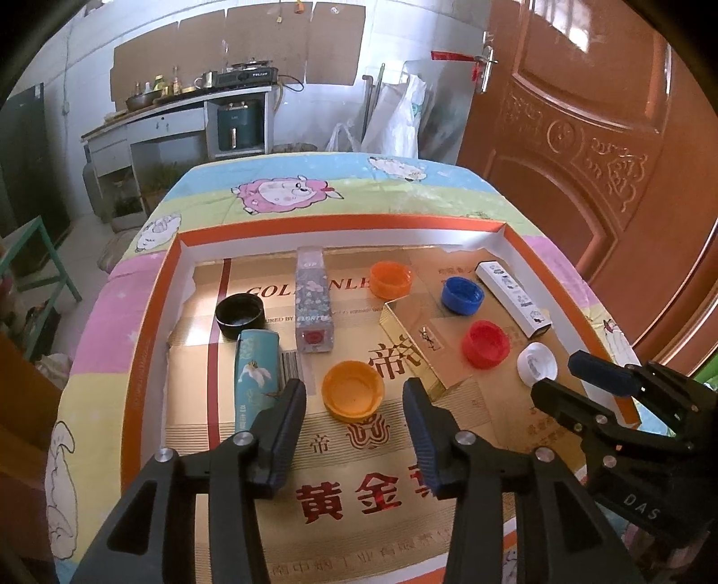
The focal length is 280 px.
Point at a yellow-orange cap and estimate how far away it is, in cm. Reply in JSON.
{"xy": [353, 390], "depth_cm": 13.3}
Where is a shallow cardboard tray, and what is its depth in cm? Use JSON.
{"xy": [149, 323], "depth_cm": 12.3}
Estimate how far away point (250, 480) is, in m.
0.06
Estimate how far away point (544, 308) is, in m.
0.20
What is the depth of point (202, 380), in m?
0.13
